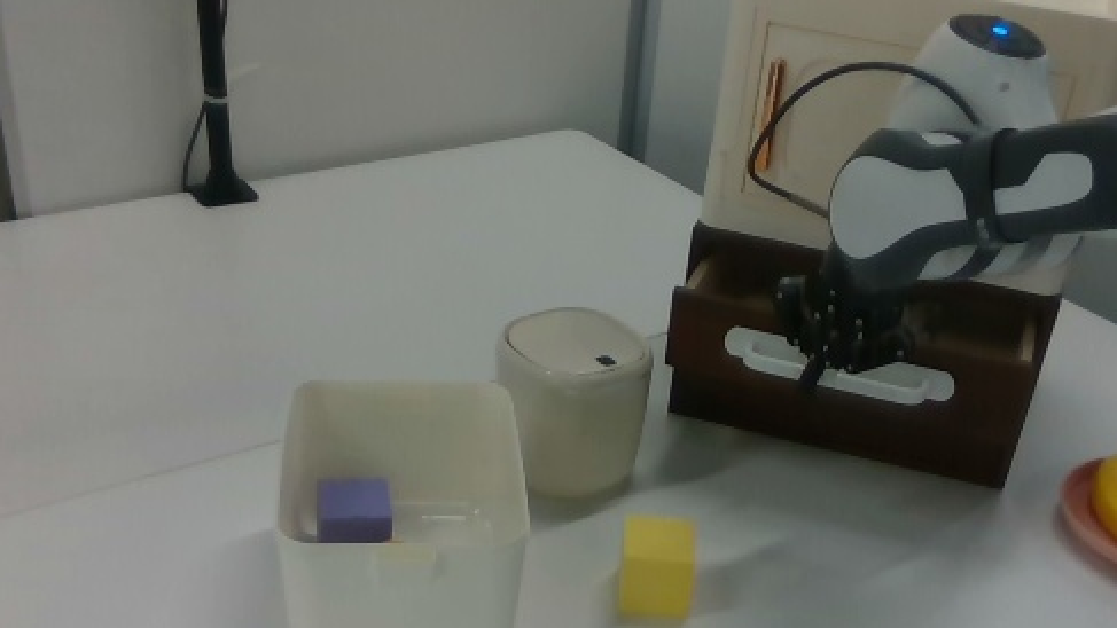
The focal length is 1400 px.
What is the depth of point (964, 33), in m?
0.945
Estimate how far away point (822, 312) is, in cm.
113.4
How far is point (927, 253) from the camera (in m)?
0.874
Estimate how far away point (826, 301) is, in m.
1.132
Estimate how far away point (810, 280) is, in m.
1.130
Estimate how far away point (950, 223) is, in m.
0.845
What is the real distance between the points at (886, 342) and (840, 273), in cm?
8.9
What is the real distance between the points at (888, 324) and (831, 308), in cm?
4.8
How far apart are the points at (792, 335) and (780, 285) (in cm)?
4.8
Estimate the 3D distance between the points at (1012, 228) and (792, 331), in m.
0.368
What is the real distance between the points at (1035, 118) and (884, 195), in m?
0.133
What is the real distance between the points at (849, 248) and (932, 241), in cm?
6.7
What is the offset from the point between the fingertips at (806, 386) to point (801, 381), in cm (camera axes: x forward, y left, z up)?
-1.5, 0.6, 0.3
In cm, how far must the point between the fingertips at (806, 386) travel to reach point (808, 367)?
3.1
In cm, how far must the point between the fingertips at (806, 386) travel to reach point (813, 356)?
4.6
